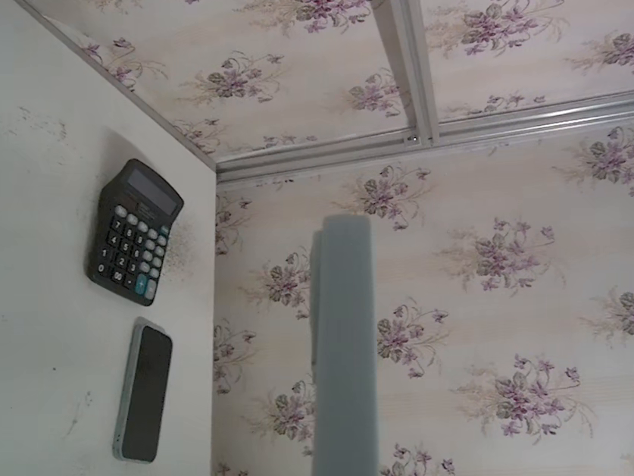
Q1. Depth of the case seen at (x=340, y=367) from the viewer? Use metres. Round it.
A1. 0.09m

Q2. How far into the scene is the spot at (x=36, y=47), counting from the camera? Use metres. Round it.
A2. 0.55m

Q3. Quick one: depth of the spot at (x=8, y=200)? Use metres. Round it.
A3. 0.50m

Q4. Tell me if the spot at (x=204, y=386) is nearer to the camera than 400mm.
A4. no

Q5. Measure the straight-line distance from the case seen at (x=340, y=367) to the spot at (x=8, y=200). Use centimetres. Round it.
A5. 51cm

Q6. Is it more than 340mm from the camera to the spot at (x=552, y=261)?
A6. yes

